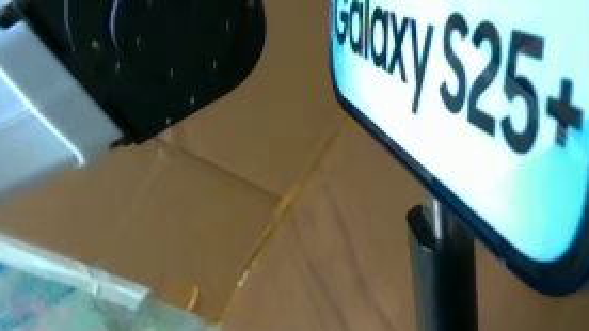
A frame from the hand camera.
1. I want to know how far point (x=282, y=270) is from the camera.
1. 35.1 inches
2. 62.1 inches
1. 35.1 inches
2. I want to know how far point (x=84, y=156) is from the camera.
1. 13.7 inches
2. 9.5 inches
2. 9.5 inches
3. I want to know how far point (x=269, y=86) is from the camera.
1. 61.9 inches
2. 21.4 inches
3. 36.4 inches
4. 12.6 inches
3. 36.4 inches
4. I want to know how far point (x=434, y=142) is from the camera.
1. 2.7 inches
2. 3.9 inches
1. 2.7 inches
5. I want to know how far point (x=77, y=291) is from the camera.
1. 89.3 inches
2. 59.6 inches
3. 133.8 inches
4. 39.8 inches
4. 39.8 inches
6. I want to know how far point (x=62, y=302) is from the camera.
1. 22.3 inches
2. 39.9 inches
2. 39.9 inches
